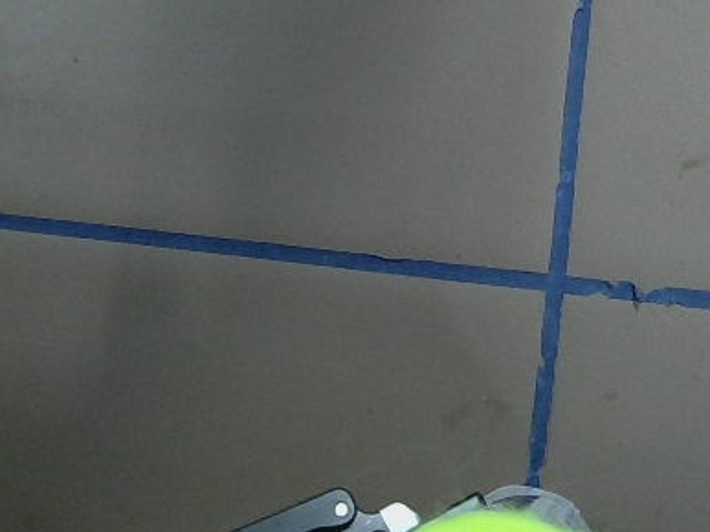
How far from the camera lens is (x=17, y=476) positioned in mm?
531

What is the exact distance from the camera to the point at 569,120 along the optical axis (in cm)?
47.7

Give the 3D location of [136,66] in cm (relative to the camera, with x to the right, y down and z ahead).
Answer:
(-13.9, -12.8, 55.2)

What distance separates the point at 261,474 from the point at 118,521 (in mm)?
92

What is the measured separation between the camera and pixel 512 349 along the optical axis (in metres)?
0.466

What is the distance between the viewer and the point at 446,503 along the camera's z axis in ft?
1.519

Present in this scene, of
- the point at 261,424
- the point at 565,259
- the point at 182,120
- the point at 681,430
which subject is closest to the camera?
the point at 681,430

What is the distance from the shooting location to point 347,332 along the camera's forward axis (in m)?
0.492

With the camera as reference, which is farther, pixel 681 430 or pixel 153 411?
pixel 153 411

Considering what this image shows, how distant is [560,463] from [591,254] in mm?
115

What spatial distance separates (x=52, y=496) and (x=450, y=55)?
13.98 inches

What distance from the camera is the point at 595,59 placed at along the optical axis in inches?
18.81

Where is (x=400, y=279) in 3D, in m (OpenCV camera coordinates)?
(0.027, 0.008, 0.488)

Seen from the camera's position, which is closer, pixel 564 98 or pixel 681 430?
pixel 681 430

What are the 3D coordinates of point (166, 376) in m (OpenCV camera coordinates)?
(-0.112, 0.066, 0.516)

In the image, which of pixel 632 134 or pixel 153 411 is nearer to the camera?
pixel 632 134

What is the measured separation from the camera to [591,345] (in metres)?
0.456

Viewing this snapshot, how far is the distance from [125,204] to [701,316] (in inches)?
13.71

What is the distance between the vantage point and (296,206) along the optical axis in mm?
511

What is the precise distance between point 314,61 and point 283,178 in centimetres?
7.5

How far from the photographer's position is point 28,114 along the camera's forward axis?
0.567 metres

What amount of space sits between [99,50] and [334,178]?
18.4 cm

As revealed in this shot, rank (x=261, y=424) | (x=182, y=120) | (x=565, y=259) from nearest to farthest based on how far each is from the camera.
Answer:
(x=565, y=259)
(x=261, y=424)
(x=182, y=120)
